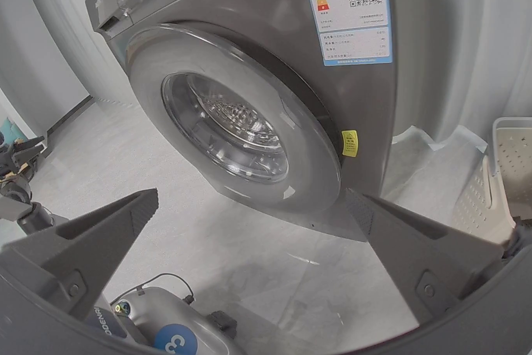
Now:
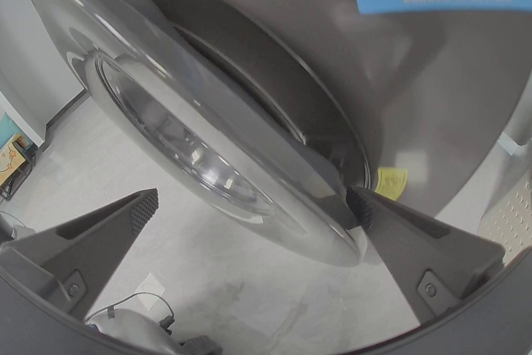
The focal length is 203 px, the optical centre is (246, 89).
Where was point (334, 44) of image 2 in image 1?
[318, 74]
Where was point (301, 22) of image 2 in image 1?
[306, 66]
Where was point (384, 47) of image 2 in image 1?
[335, 75]
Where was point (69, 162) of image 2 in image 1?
[75, 167]
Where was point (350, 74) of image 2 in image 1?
[324, 85]
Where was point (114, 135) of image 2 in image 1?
[122, 142]
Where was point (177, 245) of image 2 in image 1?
[191, 237]
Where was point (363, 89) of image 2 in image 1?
[330, 91]
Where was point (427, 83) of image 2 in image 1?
[353, 88]
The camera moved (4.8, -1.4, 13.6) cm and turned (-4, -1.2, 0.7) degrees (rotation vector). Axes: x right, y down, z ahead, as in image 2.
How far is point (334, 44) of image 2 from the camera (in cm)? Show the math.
Same point in image 1: (318, 74)
Lens distortion: too large to triangulate
Depth ≈ 7.3 cm
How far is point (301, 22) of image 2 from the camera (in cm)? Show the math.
Same point in image 1: (306, 66)
Lens distortion: small
With the camera's turn undone = (306, 66) rotated by (4, 1.2, -0.7) degrees = (311, 51)
Parallax in y = 51 - 22 = 29 px
Pixels from centre = 51 - 89 = -38 px
Depth = (focal length × move down - pixels from centre × move ahead) / parallax = (203 × (-1.4) - (-38) × 13.6) / 29 = (-284.2 - (-516.8)) / 29 = 232.6 / 29 = 8.0 cm
